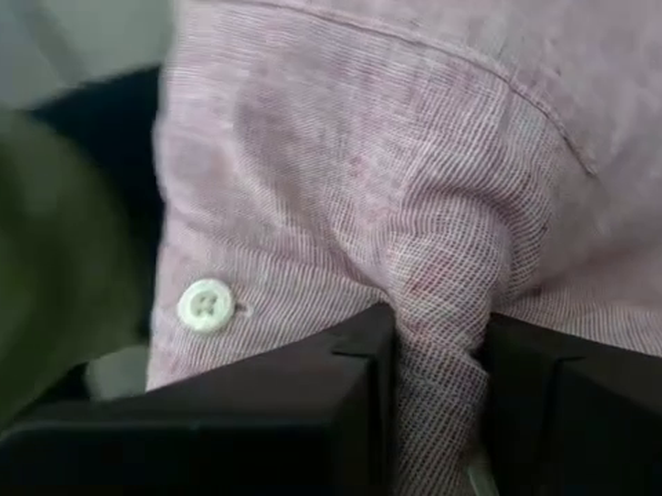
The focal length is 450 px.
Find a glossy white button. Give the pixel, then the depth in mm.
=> column 206, row 303, 99 mm
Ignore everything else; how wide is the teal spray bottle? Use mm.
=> Not visible.
